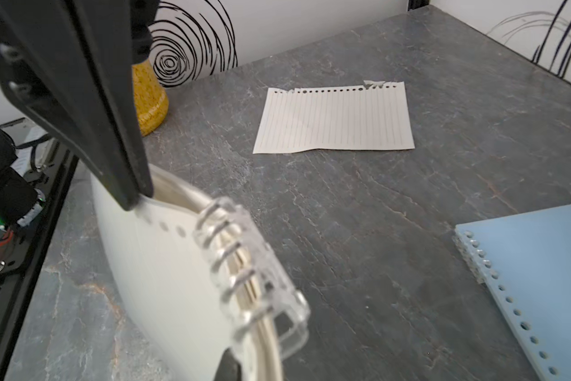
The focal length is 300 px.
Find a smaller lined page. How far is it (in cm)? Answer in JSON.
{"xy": [349, 116], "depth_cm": 43.4}
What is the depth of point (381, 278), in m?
0.282
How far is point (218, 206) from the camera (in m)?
0.095
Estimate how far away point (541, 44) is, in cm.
43.9
